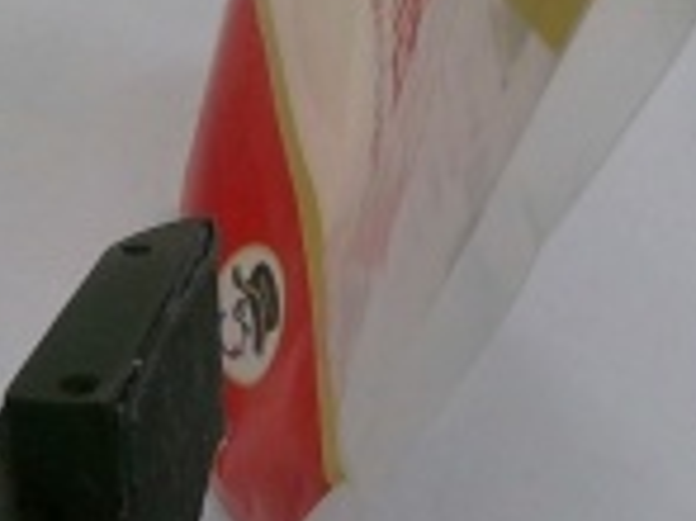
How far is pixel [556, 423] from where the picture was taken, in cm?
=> The depth is 21.1 centimeters.
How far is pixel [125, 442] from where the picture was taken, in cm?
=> The depth is 7.4 centimeters.
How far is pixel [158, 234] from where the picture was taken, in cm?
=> The depth is 10.4 centimeters.
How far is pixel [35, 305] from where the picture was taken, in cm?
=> The depth is 20.0 centimeters.
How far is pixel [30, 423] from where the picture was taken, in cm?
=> The depth is 7.4 centimeters.
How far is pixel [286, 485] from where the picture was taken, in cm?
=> The depth is 14.7 centimeters.
